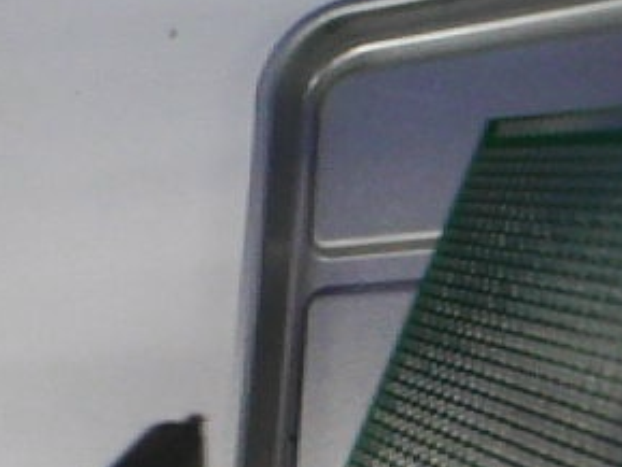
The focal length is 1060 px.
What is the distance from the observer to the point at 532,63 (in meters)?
0.19

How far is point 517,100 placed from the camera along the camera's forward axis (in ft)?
0.62

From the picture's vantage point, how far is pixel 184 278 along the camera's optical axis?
0.706 feet

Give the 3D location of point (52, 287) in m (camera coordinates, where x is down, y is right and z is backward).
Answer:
(0.011, -0.054, -0.230)

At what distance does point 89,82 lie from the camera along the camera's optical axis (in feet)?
0.80

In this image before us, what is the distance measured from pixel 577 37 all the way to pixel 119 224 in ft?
0.34

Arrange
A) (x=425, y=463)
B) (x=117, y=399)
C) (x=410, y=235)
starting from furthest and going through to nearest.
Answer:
(x=117, y=399), (x=410, y=235), (x=425, y=463)

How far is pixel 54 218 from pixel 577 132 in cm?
11.8

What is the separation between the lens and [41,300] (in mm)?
231

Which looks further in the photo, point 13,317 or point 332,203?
point 13,317

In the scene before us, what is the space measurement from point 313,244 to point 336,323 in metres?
0.02

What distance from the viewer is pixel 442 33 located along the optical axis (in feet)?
0.66

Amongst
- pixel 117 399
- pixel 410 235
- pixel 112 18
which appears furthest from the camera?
pixel 112 18

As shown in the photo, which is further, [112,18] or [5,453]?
[112,18]

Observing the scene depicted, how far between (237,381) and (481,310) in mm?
50

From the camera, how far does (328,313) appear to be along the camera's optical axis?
19.4 centimetres

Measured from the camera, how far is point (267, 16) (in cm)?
22.6

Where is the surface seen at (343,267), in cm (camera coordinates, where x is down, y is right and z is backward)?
(0.6, 0.6, -19.6)

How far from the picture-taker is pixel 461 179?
18.9 cm

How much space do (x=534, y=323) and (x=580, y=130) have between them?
3.4cm

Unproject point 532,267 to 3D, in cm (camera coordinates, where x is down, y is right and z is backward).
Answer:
(0.6, 3.6, -17.0)

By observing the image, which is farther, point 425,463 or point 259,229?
point 259,229
